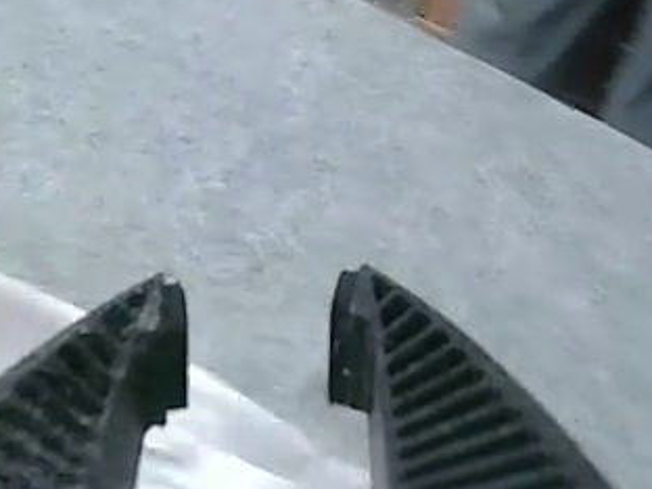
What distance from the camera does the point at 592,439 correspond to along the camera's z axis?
1.255 feet

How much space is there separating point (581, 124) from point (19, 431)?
0.429 metres

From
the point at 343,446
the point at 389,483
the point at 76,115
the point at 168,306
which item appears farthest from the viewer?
the point at 76,115

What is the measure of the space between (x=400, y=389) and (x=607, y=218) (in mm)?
365

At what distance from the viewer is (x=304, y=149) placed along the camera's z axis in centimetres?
45.9

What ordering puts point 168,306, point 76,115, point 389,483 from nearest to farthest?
1. point 389,483
2. point 168,306
3. point 76,115

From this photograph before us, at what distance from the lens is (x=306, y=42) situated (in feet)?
1.658

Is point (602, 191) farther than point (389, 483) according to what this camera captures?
Yes

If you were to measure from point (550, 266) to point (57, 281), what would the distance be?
21.5 cm

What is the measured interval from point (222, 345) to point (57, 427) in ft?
0.949

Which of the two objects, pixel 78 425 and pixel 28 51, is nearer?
pixel 78 425

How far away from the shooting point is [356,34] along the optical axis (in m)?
0.514

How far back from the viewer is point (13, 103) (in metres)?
0.457

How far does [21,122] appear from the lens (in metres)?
0.450

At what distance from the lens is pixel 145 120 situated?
45.9cm

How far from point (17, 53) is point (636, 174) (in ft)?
1.042

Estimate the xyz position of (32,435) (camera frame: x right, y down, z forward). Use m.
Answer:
(-0.030, 0.020, 0.099)

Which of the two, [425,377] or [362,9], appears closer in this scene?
[425,377]

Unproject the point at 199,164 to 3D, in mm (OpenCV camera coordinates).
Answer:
(-60, -38, 446)

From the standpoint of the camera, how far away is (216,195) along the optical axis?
43.5cm

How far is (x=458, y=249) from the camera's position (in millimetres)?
432

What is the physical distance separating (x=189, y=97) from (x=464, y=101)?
5.59 inches

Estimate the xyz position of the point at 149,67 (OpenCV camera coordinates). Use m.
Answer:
(-0.092, -0.092, 0.483)
